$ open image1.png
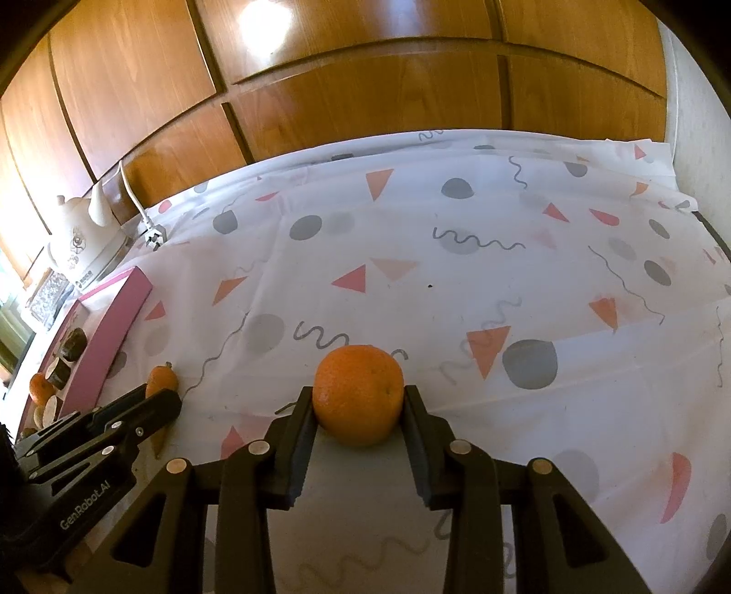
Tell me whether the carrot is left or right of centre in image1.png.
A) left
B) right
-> A
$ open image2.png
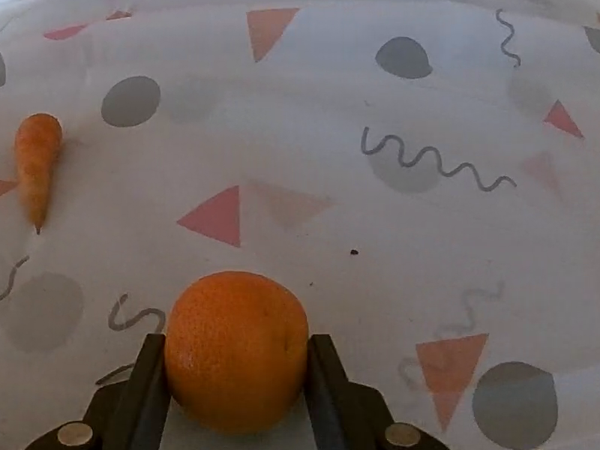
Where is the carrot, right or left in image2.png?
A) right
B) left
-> B
